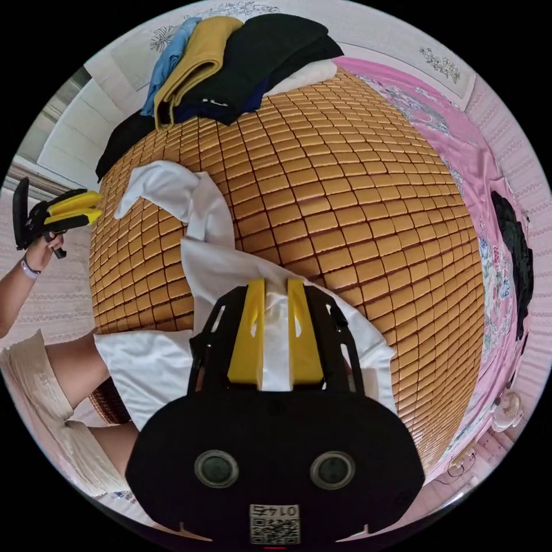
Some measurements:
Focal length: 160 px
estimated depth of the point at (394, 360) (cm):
17.1
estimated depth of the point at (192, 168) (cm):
19.5
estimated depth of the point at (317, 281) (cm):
17.7
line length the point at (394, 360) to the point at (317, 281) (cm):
15.9
